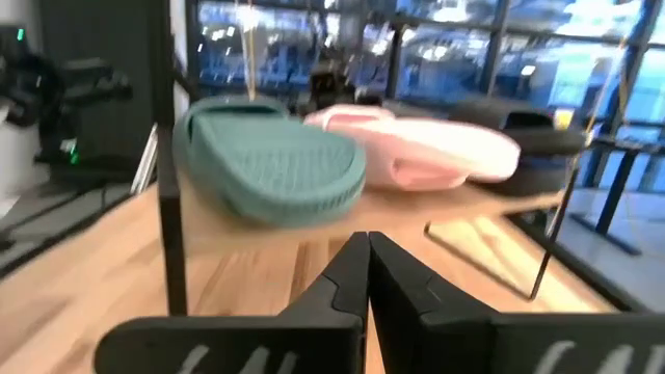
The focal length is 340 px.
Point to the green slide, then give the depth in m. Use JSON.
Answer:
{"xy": [272, 165], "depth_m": 0.188}

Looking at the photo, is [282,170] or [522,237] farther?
[522,237]

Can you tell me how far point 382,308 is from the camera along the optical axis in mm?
83

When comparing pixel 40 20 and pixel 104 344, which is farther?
pixel 40 20

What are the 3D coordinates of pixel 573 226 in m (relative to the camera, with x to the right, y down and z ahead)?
(2.238, 0.371, 3.209)

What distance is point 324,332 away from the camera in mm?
35

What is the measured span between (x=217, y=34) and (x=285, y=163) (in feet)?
12.262

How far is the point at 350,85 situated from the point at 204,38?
3.410m

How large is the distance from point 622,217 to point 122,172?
4.352 m

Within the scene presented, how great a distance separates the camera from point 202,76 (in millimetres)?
3520

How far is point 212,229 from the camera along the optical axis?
0.685 ft

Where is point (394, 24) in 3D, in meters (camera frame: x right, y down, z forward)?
(0.227, -0.675, 1.387)

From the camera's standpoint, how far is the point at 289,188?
0.178 meters

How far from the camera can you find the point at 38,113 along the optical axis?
26.86 inches

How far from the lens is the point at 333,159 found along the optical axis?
8.04 inches

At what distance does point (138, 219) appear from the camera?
531mm

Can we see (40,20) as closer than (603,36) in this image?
Yes

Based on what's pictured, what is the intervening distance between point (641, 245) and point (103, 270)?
381.6 centimetres
